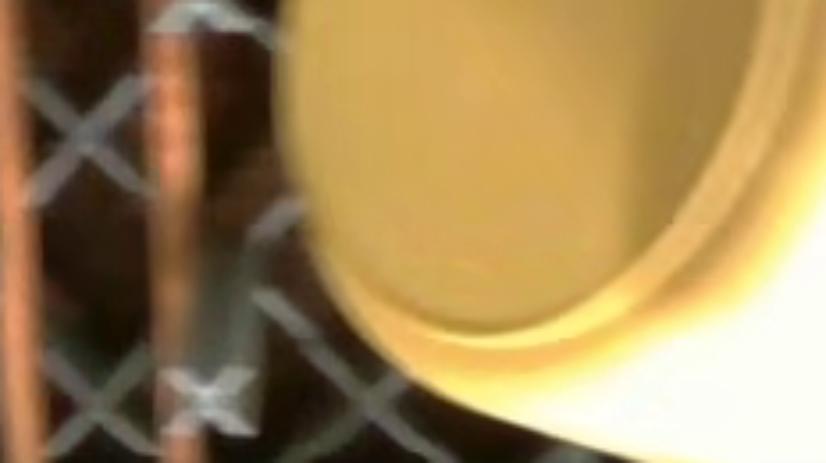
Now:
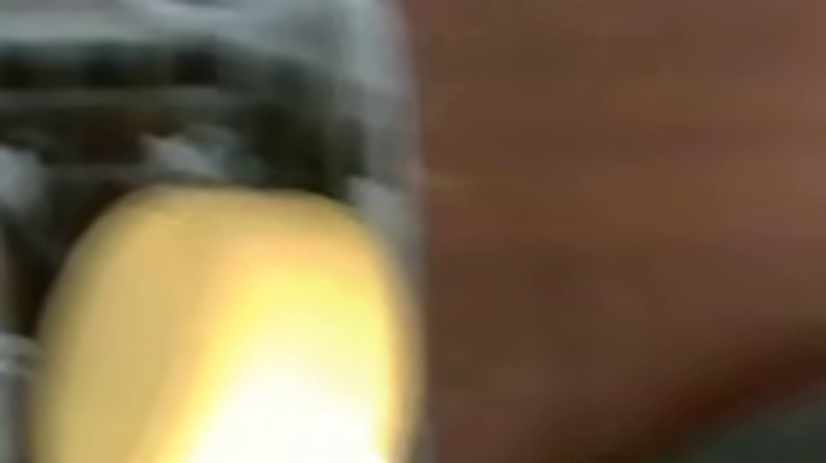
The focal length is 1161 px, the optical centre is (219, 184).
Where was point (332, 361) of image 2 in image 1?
out of view
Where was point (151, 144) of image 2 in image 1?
out of view
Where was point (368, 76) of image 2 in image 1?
out of view
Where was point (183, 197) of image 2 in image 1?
out of view
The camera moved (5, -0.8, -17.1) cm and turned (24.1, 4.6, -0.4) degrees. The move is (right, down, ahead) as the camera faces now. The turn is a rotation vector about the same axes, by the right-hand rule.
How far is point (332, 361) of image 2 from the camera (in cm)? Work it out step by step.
Match in image 1: out of view, so can't triangulate
Depth ≈ 28.3 cm
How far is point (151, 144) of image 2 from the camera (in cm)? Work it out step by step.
Match in image 1: out of view, so can't triangulate
Depth ≈ 41.2 cm
